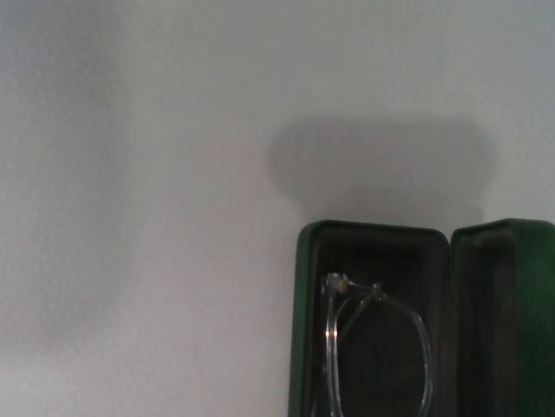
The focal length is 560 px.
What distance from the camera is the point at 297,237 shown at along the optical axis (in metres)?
0.245

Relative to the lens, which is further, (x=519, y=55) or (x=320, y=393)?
(x=519, y=55)

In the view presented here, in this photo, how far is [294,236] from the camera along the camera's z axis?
24.5 centimetres

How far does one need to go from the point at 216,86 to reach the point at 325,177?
6.2cm

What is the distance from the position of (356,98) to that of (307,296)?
0.320 feet

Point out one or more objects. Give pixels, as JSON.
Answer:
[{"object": "clear glasses", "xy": [378, 356]}, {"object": "green glasses case", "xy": [306, 263]}]

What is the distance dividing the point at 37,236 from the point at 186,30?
4.13 inches

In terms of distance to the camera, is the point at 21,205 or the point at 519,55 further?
the point at 519,55

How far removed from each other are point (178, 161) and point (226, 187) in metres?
0.023

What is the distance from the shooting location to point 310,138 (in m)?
0.252

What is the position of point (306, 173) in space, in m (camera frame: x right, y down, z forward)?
(0.013, -0.016, 0.250)

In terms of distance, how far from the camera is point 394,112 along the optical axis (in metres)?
0.264

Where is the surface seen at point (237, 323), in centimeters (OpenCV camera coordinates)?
(-1.7, 4.8, 23.5)

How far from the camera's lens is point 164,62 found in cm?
23.8

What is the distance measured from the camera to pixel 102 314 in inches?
8.69

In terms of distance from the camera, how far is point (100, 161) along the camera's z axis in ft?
0.744

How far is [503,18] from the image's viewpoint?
28.5 cm

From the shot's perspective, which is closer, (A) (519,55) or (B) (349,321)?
(B) (349,321)
